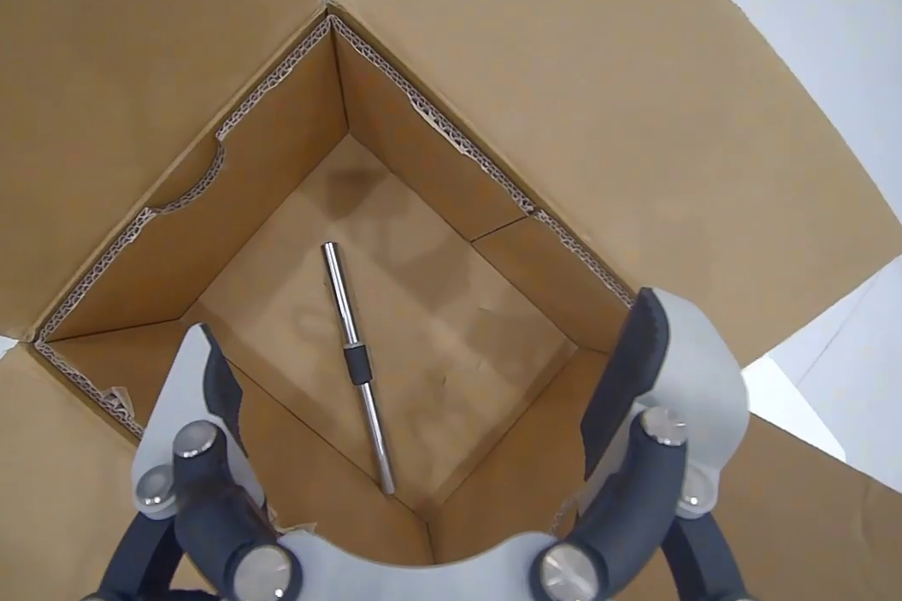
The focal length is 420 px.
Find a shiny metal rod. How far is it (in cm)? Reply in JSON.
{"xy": [356, 353], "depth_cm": 34.9}
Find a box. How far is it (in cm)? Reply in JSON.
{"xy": [527, 115], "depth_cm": 20.8}
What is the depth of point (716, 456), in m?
0.079
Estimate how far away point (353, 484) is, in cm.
33.4
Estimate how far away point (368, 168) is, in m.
0.366
